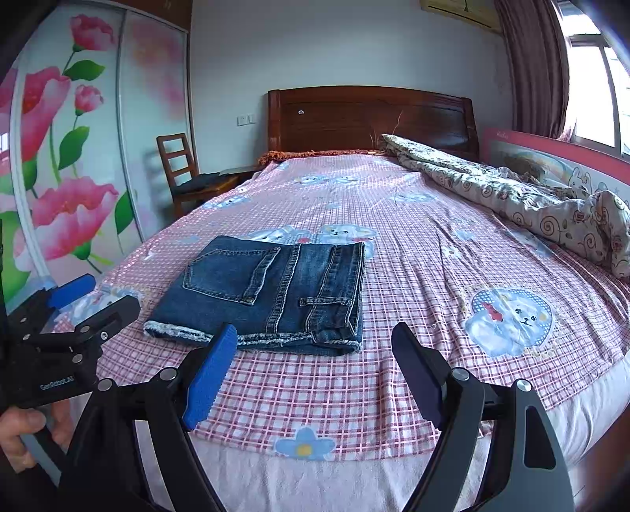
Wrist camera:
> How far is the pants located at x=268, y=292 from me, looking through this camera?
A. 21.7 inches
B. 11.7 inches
B. 11.7 inches
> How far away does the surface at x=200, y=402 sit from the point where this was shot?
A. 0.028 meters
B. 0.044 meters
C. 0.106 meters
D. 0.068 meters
D. 0.068 meters
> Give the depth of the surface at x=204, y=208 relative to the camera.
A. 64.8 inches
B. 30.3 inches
B. 30.3 inches
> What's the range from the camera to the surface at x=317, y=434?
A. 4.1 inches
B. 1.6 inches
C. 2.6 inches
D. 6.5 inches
D. 6.5 inches
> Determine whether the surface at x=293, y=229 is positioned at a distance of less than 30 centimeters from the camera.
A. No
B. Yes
A. No
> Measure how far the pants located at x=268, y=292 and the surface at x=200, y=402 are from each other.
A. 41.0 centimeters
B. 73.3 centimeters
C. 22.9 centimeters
C. 22.9 centimeters
